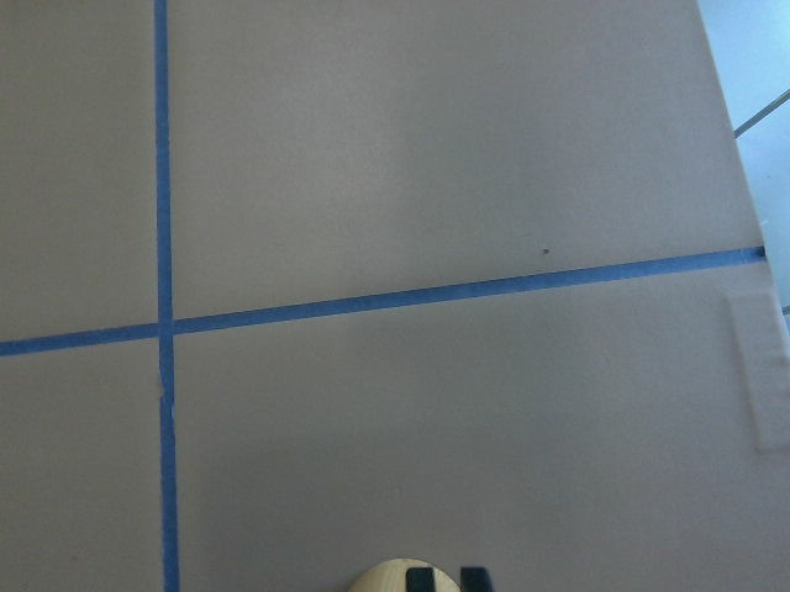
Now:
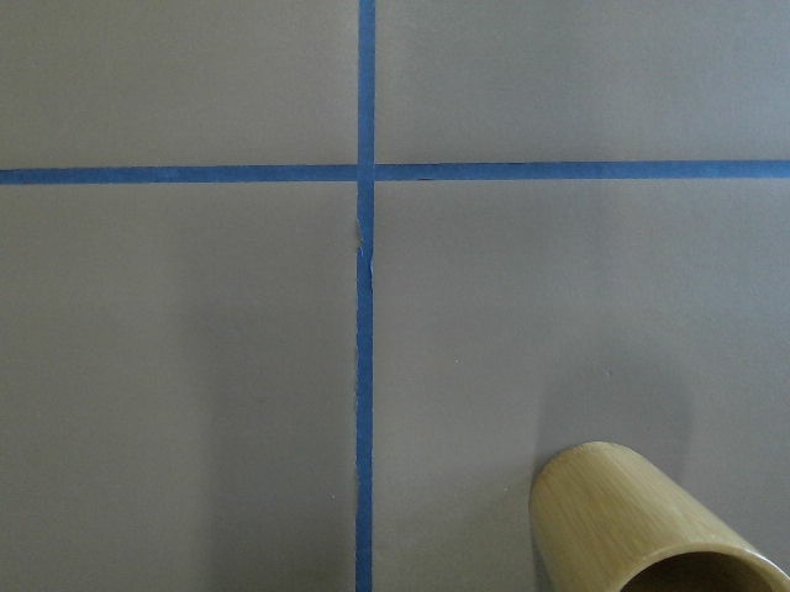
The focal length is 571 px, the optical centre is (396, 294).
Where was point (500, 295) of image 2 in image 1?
[291, 426]
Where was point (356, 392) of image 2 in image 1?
[162, 539]
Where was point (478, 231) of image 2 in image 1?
[267, 369]
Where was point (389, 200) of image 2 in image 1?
[187, 351]
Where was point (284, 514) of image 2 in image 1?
out of view
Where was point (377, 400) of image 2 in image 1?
[182, 544]
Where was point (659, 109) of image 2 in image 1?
[413, 246]
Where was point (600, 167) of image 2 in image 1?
[368, 300]
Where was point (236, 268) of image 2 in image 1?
[49, 429]
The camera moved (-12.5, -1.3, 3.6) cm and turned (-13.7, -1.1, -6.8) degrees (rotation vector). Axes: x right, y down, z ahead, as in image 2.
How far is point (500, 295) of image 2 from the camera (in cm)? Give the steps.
Same point in image 1: (291, 426)
Lens distortion: small
Without the rotation = (291, 426) rotated by (13.7, 1.1, 6.8) degrees = (298, 275)
Parallax in x = 298 - 500 = -202 px
Pixels from centre = 298 - 396 = -98 px
Depth = (focal length · move right - pixels from centre · move ahead) / parallax = (571 · (-12.5) - (-98) · 3.6) / (-202) = (-7137.5 - (-352.8)) / (-202) = -6784.7 / (-202) = 33.6 cm
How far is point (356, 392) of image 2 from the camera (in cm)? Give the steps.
Same point in image 1: (162, 539)
Lens distortion: small
Without the rotation = (162, 539) rotated by (13.7, 1.1, 6.8) degrees = (171, 363)
Parallax in x = 171 - 356 = -185 px
Pixels from centre = 171 - 396 = -225 px
Depth = (focal length · move right - pixels from centre · move ahead) / parallax = (571 · (-12.5) - (-225) · 3.6) / (-185) = (-7137.5 - (-810)) / (-185) = -6327.5 / (-185) = 34.2 cm
